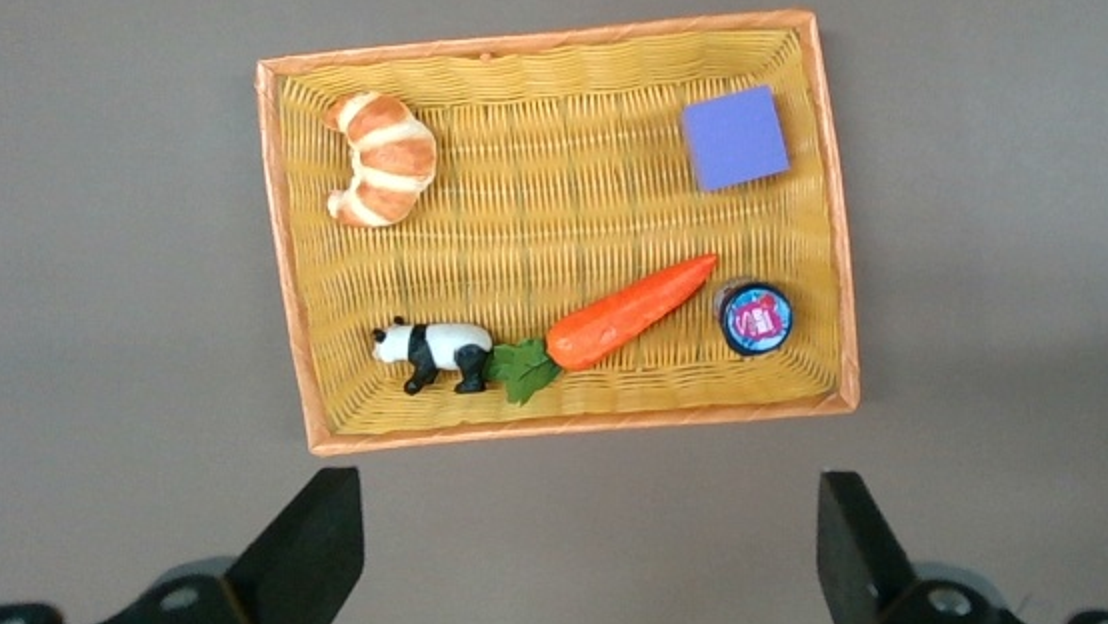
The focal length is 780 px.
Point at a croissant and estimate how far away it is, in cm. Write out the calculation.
Position in the image: (395, 147)
Endpoints: (378, 94), (384, 224)
Span in the image = sqrt((384 - 378)**2 + (224 - 94)**2) = 130 px
Actual span ~ 9.4 cm
Distance from the camera = focal length * actual span / span in the image = 780 * 9.4 / 130 = 56.4 cm
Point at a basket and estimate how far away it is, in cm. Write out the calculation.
Position in the image: (563, 197)
Endpoints: (278, 260), (842, 208)
Span in the image = sqrt((842 - 278)**2 + (260 - 208)**2) = 566 px
Actual span ~ 39.7 cm
Distance from the camera = focal length * actual span / span in the image = 780 * 39.7 / 566 = 54.7 cm
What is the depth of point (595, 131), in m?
0.596
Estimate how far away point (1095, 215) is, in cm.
59.4
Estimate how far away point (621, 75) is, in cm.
57.6
